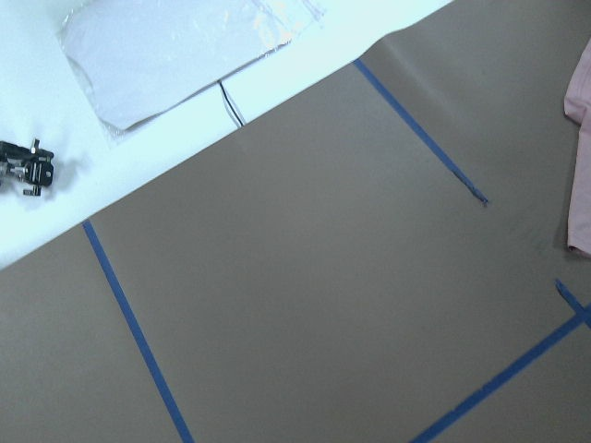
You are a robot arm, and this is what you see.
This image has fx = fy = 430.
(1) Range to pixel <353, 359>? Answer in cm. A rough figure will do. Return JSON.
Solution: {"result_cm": 44}
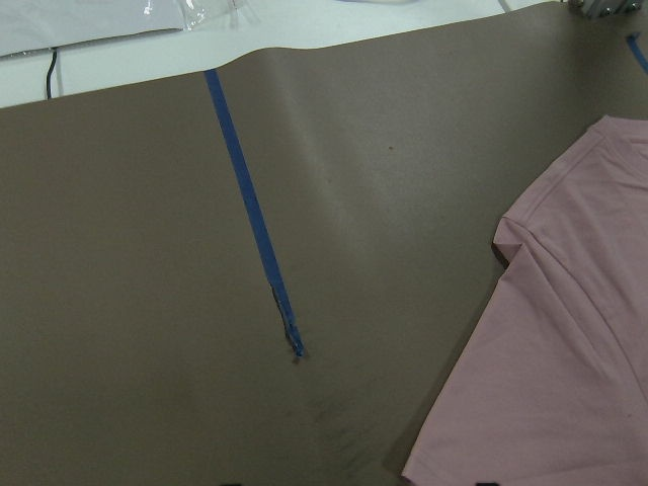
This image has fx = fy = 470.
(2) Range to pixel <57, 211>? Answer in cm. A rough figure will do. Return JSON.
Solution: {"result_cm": 33}
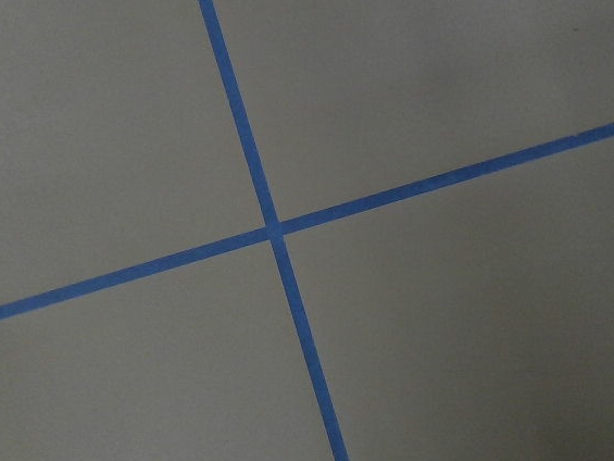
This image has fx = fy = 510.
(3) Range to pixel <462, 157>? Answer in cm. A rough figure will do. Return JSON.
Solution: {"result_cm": 37}
